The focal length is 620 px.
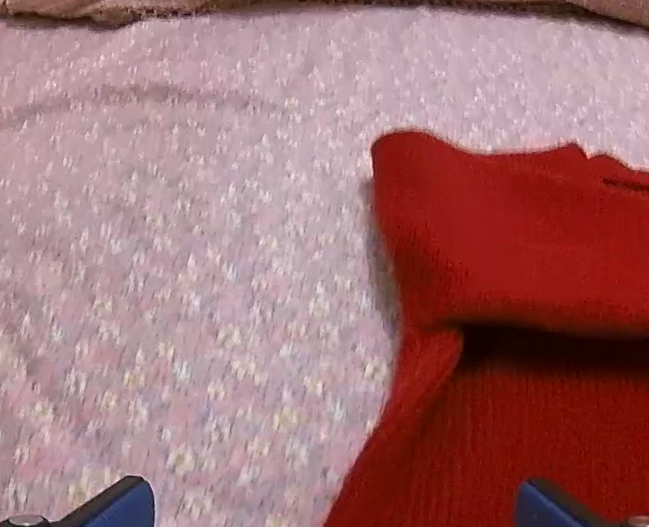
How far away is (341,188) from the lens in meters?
0.389

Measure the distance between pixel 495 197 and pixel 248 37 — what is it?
1.214 feet

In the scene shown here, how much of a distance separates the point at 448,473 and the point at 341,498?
0.154 feet

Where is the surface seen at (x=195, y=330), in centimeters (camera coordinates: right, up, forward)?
(-6.2, -3.2, 29.3)

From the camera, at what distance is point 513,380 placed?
26.2 cm

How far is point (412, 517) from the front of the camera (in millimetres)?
216

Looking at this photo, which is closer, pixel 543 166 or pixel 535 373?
pixel 535 373

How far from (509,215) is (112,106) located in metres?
0.334

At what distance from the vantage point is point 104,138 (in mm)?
441

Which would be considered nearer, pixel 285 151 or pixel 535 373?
pixel 535 373

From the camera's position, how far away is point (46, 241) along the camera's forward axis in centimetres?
34.2

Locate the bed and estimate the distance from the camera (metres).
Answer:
(104, 283), 0.317 metres

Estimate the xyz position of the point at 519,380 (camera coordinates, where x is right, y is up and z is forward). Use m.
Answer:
(0.086, -0.051, 0.262)

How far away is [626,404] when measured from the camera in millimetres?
254

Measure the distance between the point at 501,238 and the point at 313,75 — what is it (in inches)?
11.49

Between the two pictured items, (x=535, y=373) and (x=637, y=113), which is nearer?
(x=535, y=373)

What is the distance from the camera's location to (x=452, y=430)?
0.243 m

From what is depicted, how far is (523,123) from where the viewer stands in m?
0.473
